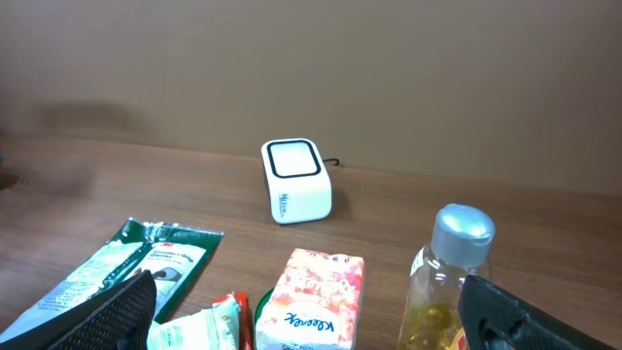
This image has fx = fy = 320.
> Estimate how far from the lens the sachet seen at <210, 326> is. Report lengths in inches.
10.2
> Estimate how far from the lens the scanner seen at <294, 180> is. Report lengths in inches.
17.6
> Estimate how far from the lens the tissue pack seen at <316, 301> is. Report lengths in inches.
7.3
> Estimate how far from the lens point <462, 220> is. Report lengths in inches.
6.9
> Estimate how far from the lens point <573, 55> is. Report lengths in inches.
18.6
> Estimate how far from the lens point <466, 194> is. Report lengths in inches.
21.2
